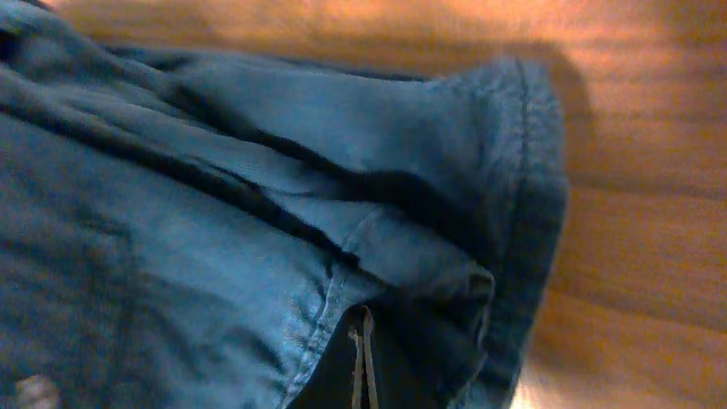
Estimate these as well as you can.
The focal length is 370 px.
By how much, and which way, is the dark garment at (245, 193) off to the side of the gripper? Use millimeters. A rough figure will do. Use signs: + is left.
39

